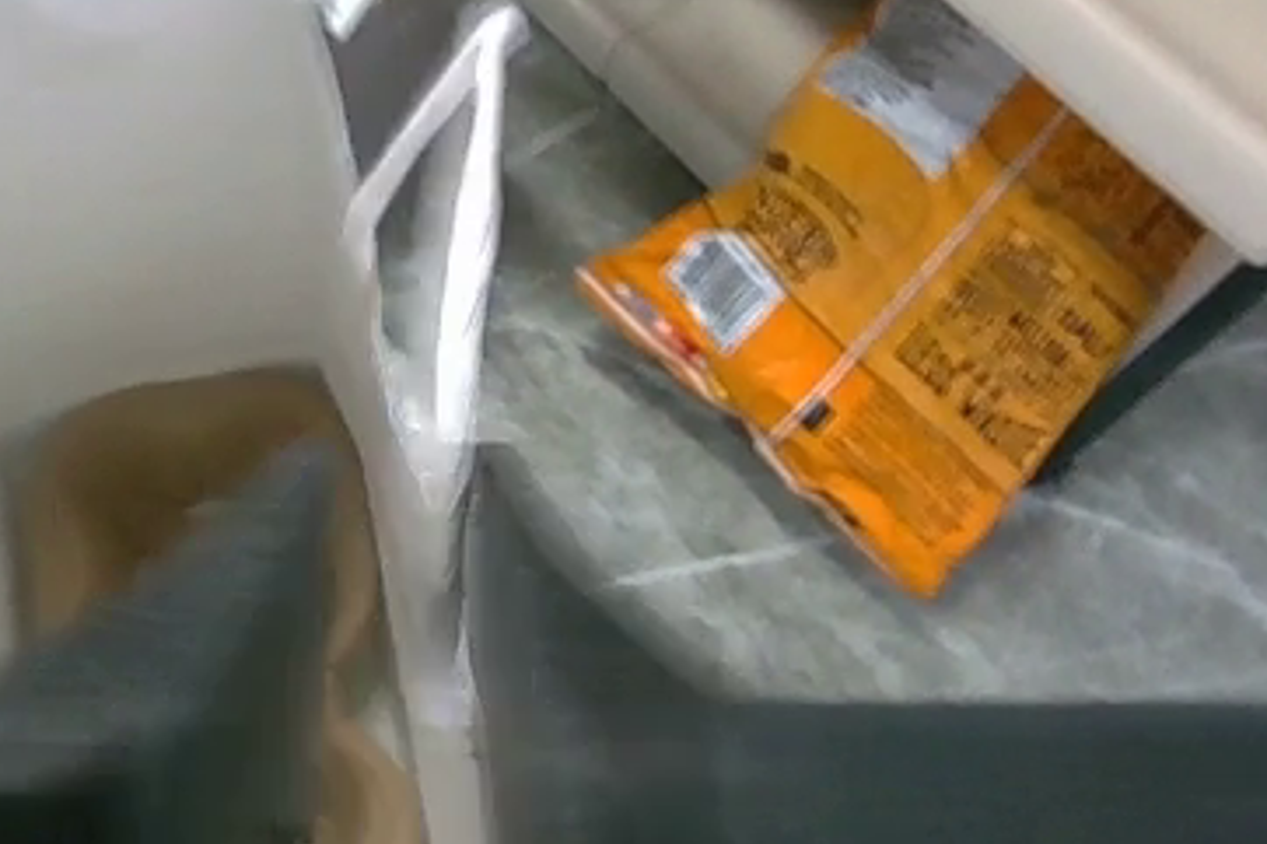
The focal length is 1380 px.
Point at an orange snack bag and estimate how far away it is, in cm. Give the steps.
Location: (936, 260)
Edges: (766, 152), (1070, 422)
Span in the image = √((1070 - 766)² + (422 - 152)²) = 407 px
True span ≈ 14.7 cm
Depth = focal length × true span / span in the image = 1380 × 14.7 / 407 = 49.8 cm
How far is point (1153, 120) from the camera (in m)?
0.342
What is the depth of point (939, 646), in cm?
51.2
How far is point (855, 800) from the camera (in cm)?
3.3
